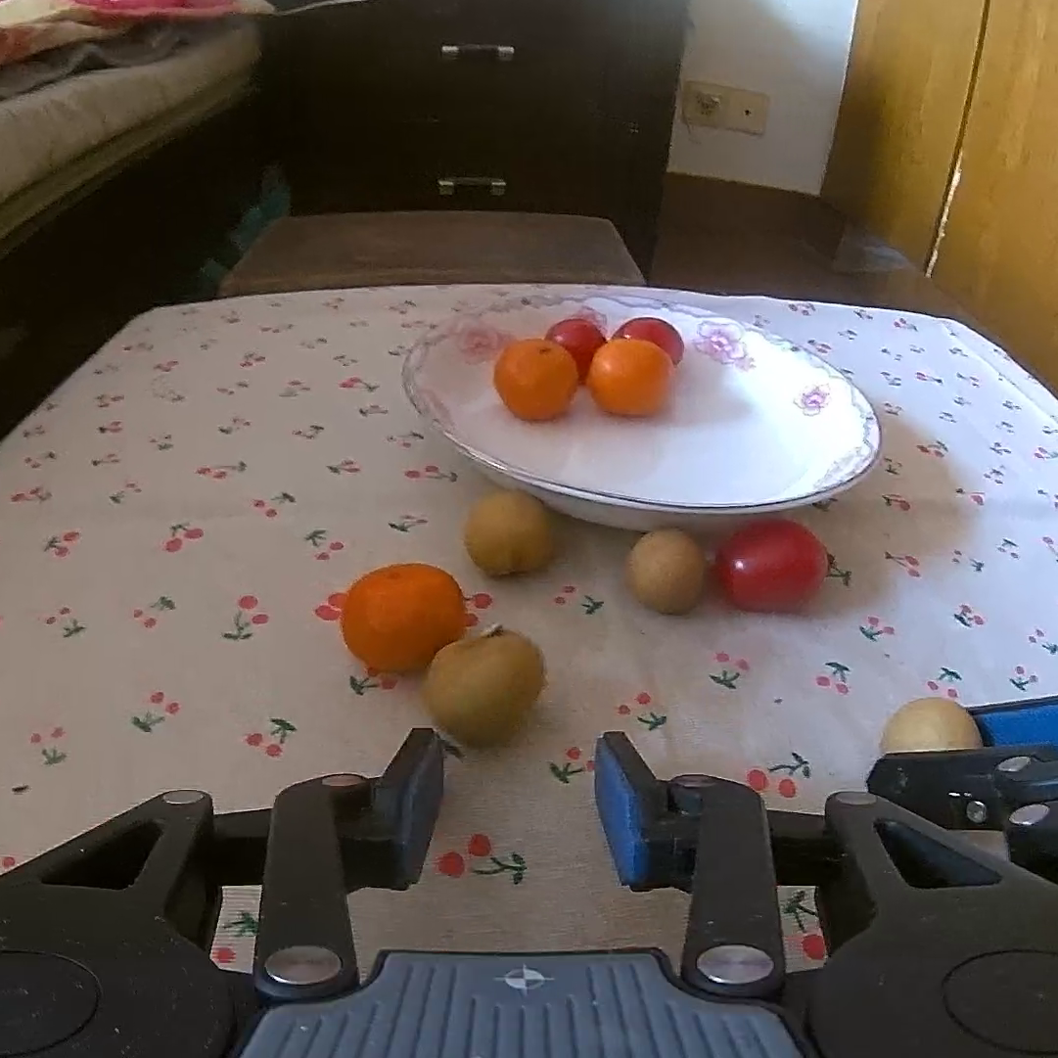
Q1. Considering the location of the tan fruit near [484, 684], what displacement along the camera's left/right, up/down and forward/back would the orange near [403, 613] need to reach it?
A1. right 2.1 centimetres, down 1.6 centimetres, back 1.6 centimetres

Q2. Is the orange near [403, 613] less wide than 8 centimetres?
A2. yes

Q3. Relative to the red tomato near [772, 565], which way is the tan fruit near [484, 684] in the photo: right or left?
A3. left

